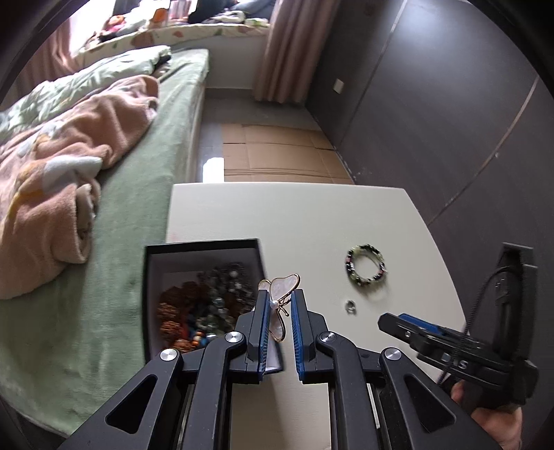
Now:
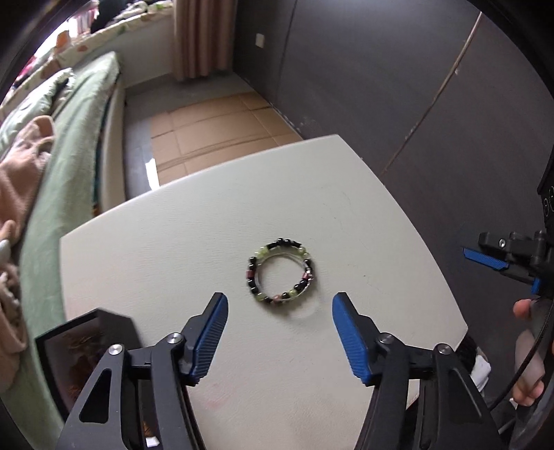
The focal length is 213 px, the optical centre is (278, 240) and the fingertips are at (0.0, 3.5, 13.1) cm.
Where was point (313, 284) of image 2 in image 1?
[384, 280]
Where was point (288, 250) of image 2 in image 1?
[370, 254]
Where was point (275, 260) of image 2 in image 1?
[362, 257]
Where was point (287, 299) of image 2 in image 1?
[371, 281]
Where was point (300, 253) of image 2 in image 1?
[377, 258]
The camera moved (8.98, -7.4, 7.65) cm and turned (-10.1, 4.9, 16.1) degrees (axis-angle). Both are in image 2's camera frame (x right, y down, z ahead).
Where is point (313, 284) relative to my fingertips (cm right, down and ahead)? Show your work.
In image 1: (384, 280)
Lens distortion: large, but it has little effect on this depth
With the camera's turn undone = (384, 280) rotated by (10.1, -4.9, -16.1) degrees = (363, 215)
Shift in y = 215 − 284 = -69 px
Pixels from centre = 215 − 240 = -25 px
Depth = (focal length × move down − pixels from centre × move ahead) / shift = (213 × (-7.4) − (-25) × 7.65) / (-69) = (-1576.2 − (-191.25)) / (-69) = -1384.95 / (-69) = 20.1 cm
Right of the camera ≈ 3.4 cm
Down from the camera ≈ 4.3 cm
From the fingertips = (right, down, depth) − fingertips = (3.4, 4.3, 20.1) − (0.0, 3.5, 13.1) = (3.4, 0.8, 7.0) cm
Would closing now pinch that exact spot? no
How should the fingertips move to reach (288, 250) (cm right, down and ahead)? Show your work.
In image 1: (370, 254)
Lens distortion: too large to triangulate
Estimated depth ≈ 20.9 cm
Right of the camera = (x − centre x) × depth / focal length = (288 − 278) × 20.9 / 213 = 1.0 cm
Down from the camera = (y − centre y) × depth / focal length = (250 − 240) × 20.9 / 213 = 1.0 cm
From the fingertips = (right, down, depth) − fingertips = (1.0, 1.0, 20.9) − (0.0, 3.5, 13.1) = (1.0, -2.5, 7.8) cm
Would closing now pinch that exact spot? no
